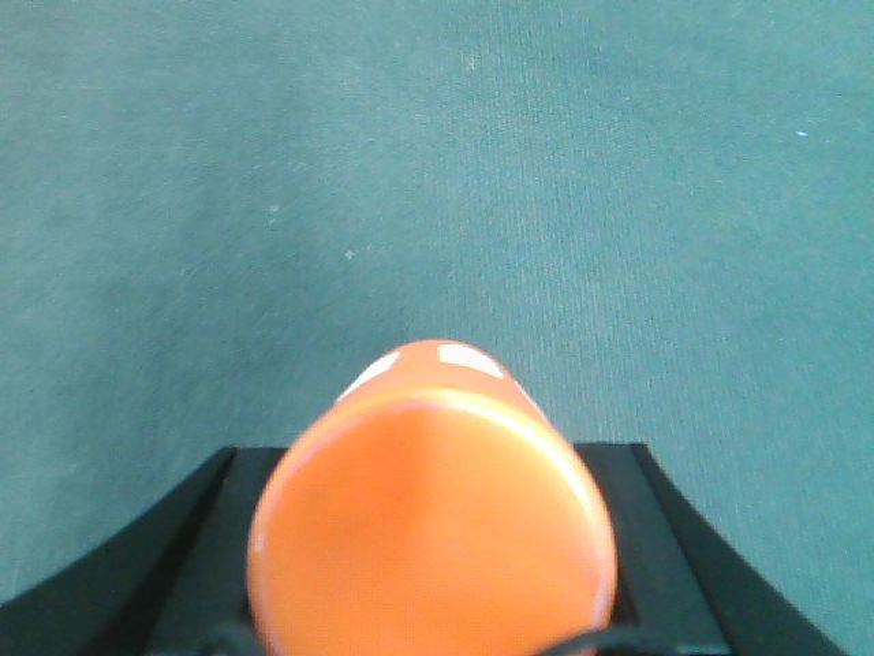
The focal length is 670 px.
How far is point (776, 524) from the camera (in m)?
0.25
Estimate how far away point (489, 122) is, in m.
0.30
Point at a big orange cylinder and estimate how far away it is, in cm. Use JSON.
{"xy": [429, 522], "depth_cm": 8.1}
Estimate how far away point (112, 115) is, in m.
0.31
